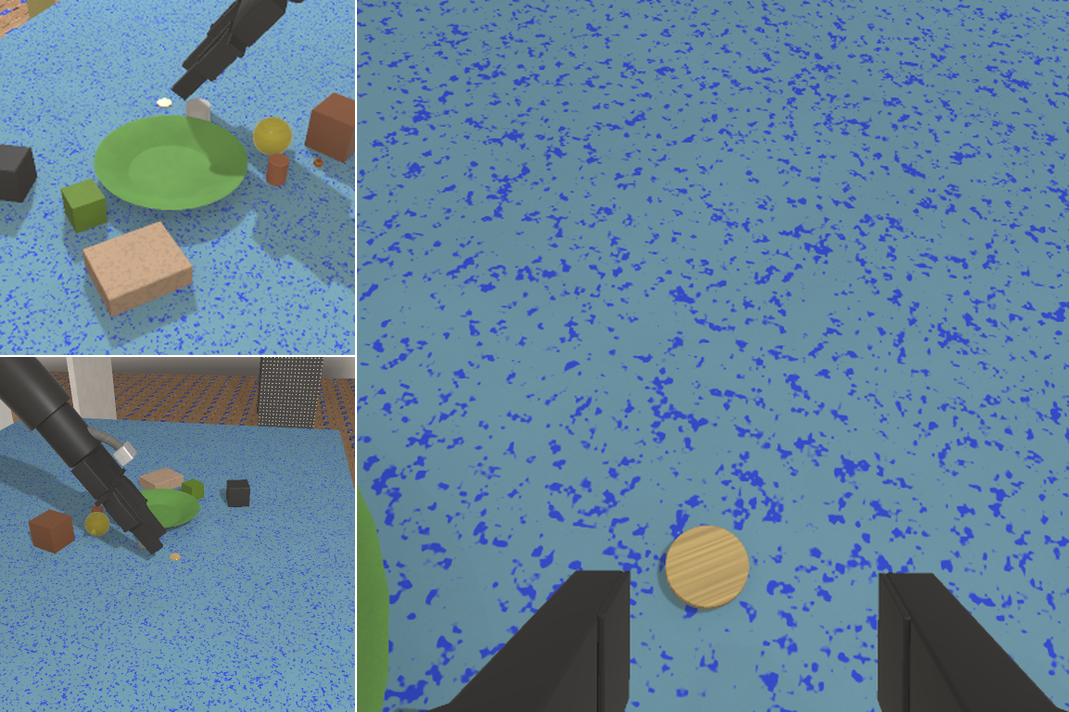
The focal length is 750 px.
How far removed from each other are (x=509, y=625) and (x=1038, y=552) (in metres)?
0.120

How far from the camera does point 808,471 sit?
0.182 m

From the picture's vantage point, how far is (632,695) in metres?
0.150

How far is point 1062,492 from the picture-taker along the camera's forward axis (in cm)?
18.3

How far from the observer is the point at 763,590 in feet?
0.538

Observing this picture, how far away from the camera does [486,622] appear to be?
6.19 inches

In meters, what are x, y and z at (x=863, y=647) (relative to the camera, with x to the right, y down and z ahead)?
(0.032, 0.062, 0.158)

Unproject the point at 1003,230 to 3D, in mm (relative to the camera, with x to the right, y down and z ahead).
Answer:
(94, -41, 238)

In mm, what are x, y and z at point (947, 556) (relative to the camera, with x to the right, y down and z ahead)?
(55, 47, 171)

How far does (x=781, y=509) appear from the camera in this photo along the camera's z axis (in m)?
0.176

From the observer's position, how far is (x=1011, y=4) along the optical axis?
324 millimetres

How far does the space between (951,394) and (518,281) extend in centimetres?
12.3

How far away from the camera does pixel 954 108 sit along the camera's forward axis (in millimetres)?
275

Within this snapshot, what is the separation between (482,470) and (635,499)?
0.036m

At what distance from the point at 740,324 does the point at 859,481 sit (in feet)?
0.183

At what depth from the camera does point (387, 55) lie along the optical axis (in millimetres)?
268
